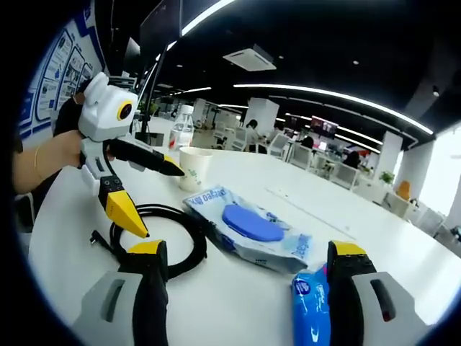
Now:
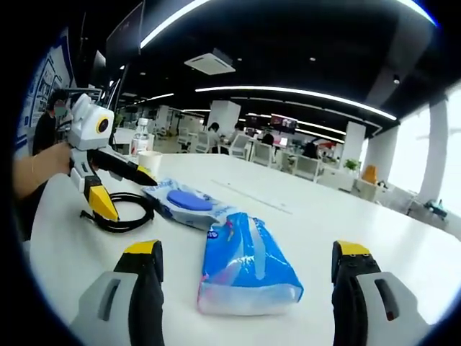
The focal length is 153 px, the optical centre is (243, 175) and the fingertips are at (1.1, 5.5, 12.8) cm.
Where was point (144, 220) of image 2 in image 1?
[196, 261]
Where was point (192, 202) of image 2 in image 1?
[260, 228]
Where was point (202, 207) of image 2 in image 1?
[274, 236]
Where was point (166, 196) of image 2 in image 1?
[221, 216]
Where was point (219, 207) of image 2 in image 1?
[291, 235]
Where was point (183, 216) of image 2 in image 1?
[252, 252]
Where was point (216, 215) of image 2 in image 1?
[301, 255]
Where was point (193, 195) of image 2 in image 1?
[255, 214]
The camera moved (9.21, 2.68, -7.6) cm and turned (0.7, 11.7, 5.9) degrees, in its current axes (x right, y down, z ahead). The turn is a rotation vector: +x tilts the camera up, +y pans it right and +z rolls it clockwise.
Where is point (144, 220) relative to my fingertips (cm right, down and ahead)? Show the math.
In image 1: (196, 261)
Lens distortion: large, but it mostly cancels out here
Corrected for the turn = (196, 261) rotated by (-0.7, -11.7, -5.9) degrees = (169, 277)
Disparity in y = 277 - 220 = 57 px
Pixels from centre = 277 - 175 = 102 px
Depth = (focal length * move down - pixels from centre * move ahead) / disparity = (153 * 2.68 - 102 * (-7.6)) / 57 = (410.04 - (-775.2)) / 57 = 1185.24 / 57 = 20.8 cm
Right of the camera ≈ -16.7 cm
Down from the camera ≈ 7.6 cm
From the fingertips = (right, down, depth) - fingertips = (-16.7, 7.6, 20.8) - (1.1, 5.5, 12.8) = (-17.8, 2.1, 8.0) cm
If I closed now, would that point be between the fingertips? no
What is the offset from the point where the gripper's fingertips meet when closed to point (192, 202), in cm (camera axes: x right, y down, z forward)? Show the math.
In image 1: (260, 228)
Lens distortion: too large to triangulate
Estimated depth ≈ 29.5 cm
Right of the camera ≈ -10.4 cm
Down from the camera ≈ 5.4 cm
From the fingertips = (right, down, depth) - fingertips = (-10.4, 5.4, 29.5) - (1.1, 5.5, 12.8) = (-11.5, -0.1, 16.7) cm
If I closed now, would that point be between the fingertips? no
